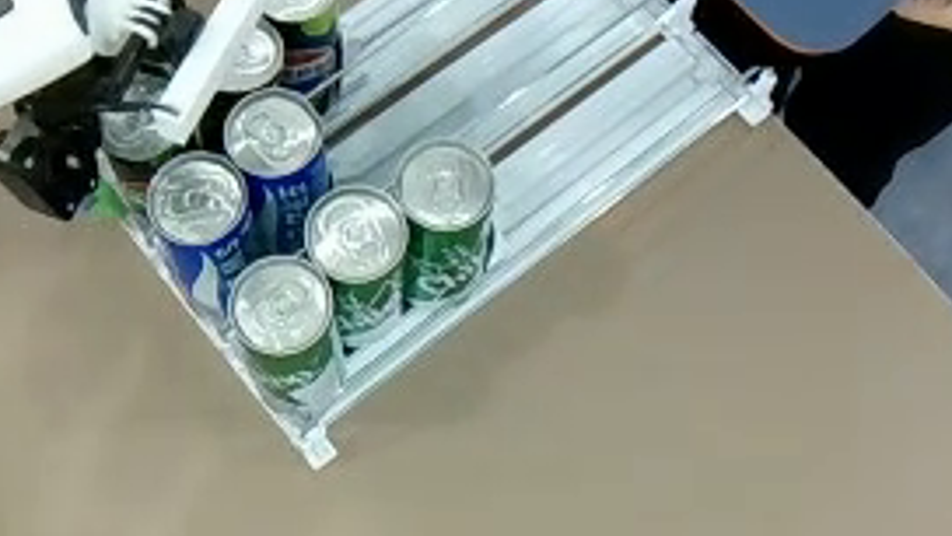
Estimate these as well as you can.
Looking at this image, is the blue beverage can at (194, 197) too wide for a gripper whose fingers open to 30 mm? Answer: Yes
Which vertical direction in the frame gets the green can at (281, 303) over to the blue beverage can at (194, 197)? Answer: Up
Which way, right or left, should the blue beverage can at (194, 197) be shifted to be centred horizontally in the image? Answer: Right
